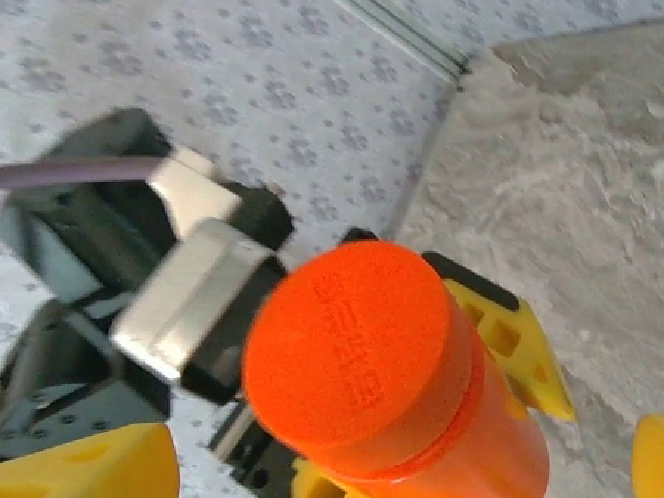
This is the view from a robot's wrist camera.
Along the gripper's pointing direction, the orange pill bottle at <371, 373> lies ahead of the fingertips by 2 cm.
